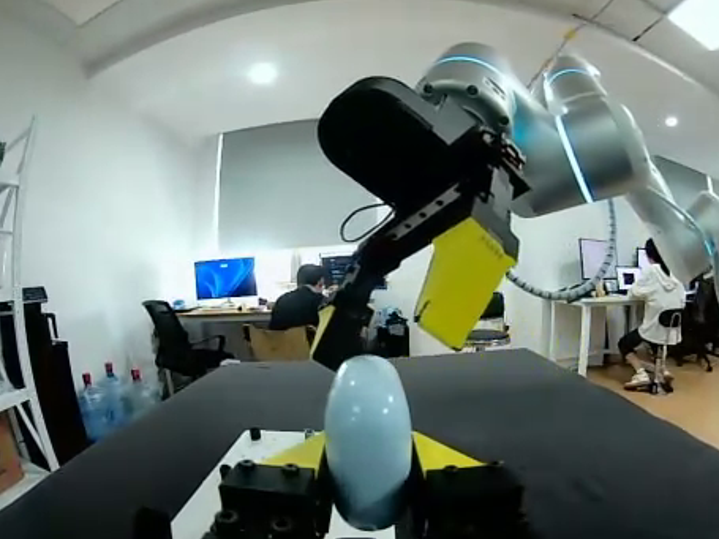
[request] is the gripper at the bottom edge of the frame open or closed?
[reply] It's closed on a pale blue oval object.
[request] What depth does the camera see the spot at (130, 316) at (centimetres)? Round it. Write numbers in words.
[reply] two hundred six centimetres
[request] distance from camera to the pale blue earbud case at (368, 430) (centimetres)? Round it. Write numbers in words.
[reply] nine centimetres
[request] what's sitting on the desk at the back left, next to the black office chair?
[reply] a monitor with a blue screen
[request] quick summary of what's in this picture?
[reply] A gripper holds a glossy pale blue oval object over a dark table, with a silver robot arm with yellow fingertips above it and people at desks in an office behind.
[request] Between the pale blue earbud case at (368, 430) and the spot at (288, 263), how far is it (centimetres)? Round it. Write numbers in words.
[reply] two hundred eighty-four centimetres
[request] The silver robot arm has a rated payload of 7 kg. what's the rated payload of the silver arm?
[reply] 7 kg
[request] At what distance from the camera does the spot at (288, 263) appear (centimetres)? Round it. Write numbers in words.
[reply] two hundred eighty-six centimetres
